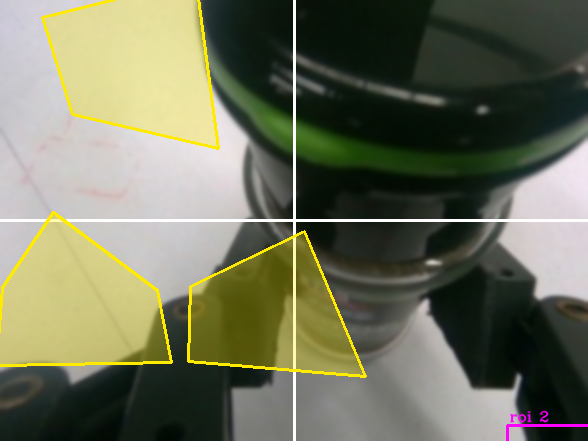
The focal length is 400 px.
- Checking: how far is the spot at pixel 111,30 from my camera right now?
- 19.8 centimetres.
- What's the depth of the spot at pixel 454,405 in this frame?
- 11.3 centimetres.
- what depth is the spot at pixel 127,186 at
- 15.6 centimetres.
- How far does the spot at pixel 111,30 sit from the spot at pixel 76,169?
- 8.1 centimetres.
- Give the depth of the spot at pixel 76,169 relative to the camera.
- 16.1 centimetres.
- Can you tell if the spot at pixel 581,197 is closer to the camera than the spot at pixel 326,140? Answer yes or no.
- No.
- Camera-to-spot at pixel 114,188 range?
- 15.6 centimetres.
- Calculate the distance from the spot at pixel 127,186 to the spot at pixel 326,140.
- 13.5 centimetres.
